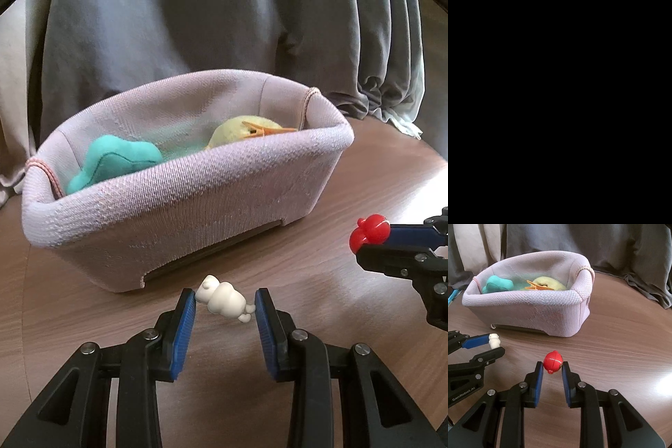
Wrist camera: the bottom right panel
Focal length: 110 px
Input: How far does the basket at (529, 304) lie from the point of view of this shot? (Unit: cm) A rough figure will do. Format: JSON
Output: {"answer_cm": 11}
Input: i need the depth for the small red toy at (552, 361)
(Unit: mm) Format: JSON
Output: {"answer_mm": 103}
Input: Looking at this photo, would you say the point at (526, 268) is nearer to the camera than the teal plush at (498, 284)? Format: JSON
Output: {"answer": false}
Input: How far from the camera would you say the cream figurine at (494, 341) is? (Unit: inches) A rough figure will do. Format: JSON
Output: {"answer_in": 6}
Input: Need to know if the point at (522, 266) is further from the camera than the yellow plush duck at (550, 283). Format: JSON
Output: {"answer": true}
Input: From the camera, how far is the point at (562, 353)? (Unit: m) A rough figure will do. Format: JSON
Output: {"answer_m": 0.18}
